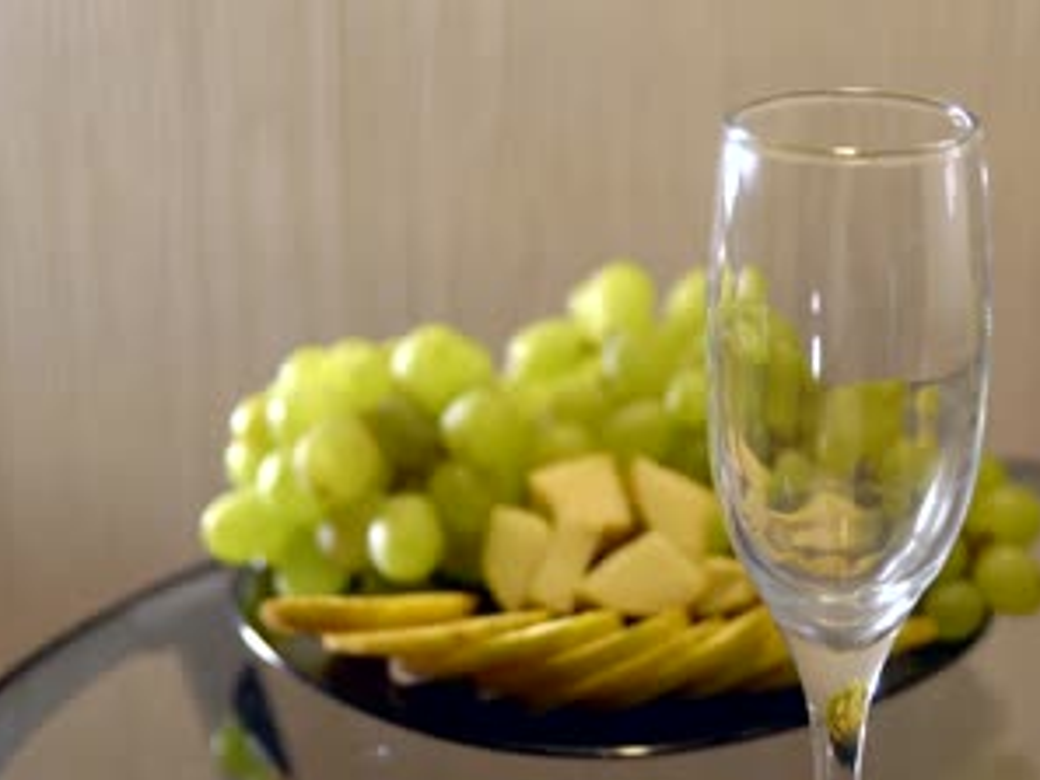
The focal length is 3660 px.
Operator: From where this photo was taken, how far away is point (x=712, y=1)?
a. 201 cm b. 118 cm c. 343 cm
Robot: b.
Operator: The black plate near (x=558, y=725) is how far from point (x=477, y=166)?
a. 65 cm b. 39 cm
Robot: b.
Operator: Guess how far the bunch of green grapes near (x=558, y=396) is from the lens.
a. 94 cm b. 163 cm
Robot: a.
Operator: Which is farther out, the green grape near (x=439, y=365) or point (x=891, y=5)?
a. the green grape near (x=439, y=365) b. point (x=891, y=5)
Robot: b.
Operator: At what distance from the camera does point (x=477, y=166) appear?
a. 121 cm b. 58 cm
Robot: a.
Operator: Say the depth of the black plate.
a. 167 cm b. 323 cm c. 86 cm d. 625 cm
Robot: c.
